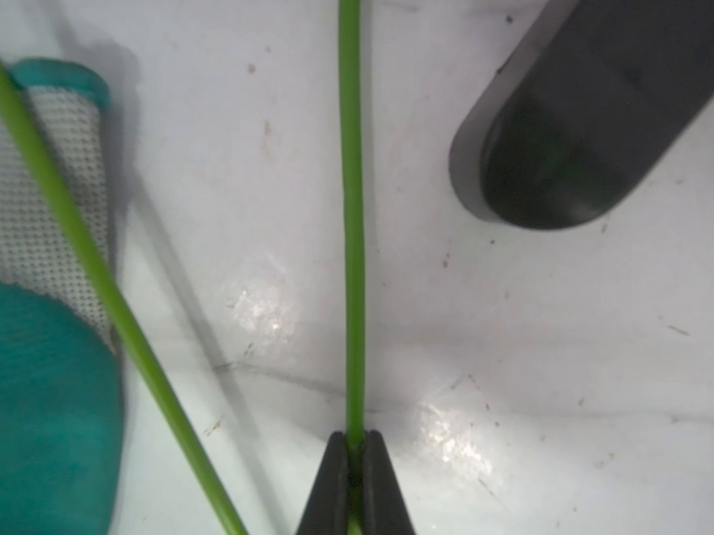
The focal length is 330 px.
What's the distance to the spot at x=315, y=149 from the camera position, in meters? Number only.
0.08
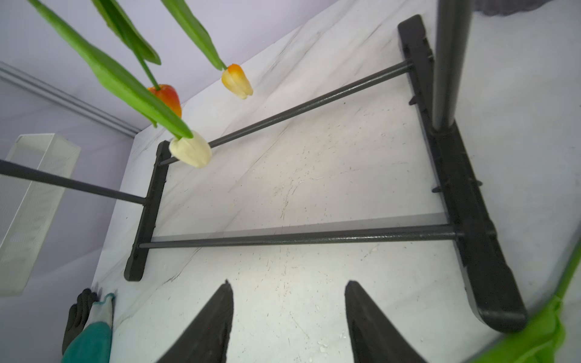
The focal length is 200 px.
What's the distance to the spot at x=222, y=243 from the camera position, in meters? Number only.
0.32
